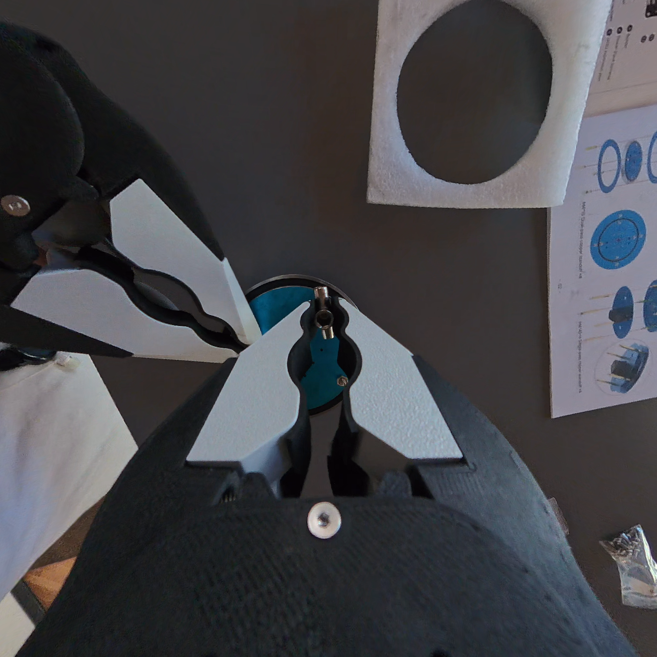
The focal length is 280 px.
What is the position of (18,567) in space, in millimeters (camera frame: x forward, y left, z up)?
(194, 218, -168)

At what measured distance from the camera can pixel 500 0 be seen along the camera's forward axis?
0.16m

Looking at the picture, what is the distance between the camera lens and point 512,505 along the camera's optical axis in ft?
0.18

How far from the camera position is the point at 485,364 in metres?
0.21

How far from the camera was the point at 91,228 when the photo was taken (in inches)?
4.40

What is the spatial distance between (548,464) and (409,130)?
0.915 feet

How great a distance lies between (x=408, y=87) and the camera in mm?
167

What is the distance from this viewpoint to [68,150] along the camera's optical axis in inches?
3.30

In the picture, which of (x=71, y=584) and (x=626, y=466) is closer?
(x=71, y=584)

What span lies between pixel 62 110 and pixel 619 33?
27.6 centimetres

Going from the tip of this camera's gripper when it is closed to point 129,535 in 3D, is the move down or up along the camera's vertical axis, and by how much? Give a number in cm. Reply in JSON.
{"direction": "down", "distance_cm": 5.2}

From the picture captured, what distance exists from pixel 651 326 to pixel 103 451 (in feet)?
1.49

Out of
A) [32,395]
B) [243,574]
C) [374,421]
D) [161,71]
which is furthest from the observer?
[32,395]

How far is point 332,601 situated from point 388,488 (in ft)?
0.07

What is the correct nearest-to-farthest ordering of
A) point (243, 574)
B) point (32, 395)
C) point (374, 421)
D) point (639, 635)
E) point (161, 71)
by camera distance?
point (243, 574) < point (374, 421) < point (161, 71) < point (32, 395) < point (639, 635)

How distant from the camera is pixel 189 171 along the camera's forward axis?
0.17 metres

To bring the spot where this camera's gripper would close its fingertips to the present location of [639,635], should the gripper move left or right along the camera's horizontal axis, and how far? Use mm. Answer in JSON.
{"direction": "right", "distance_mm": 314}

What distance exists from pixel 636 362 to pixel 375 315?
0.21m

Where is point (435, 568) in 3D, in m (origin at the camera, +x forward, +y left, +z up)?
(0.044, -0.017, -0.039)

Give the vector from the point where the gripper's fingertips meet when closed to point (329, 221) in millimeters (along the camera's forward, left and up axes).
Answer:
(29, -2, 58)

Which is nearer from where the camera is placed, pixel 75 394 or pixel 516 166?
pixel 516 166

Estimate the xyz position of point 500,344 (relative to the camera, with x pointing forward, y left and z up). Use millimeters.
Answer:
(207, -129, -12)

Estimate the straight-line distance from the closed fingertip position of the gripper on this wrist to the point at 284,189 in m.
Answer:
0.08

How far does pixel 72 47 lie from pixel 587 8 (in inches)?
10.87

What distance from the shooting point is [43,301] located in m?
0.10

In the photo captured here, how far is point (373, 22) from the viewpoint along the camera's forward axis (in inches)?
6.29

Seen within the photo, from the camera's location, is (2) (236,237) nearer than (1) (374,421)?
No
